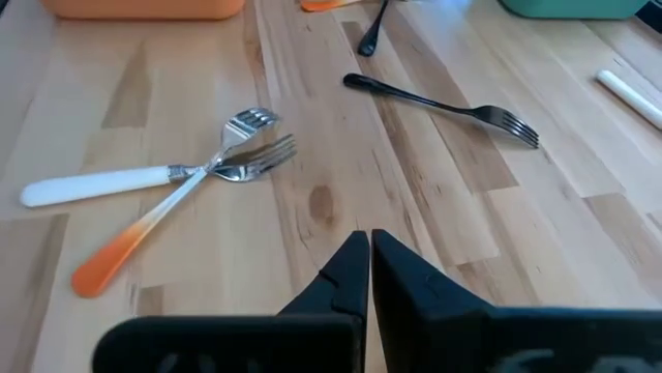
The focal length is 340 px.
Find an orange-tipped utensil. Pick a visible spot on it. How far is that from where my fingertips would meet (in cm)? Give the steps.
Where the fingertips would meet: at (370, 243), depth ~ 10.9 cm
Orange-tipped utensil: at (93, 276), depth ~ 18.4 cm
Forward = object depth - fingertip depth = 18.4 - 10.9 = 7.5 cm
Right of the fingertips ~ -14.5 cm
Down from the fingertips ~ 3.1 cm
Distance = sqrt(forward**2 + right**2 + down**2) = sqrt(7.5**2 + (-14.5)**2 + 3.1**2) = 16.6 cm
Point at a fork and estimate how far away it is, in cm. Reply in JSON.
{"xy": [490, 114], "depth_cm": 28.3}
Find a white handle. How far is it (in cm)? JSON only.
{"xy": [63, 190], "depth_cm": 20.8}
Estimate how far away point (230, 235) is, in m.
0.209
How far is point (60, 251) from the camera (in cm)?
19.2
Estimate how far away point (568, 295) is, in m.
0.210
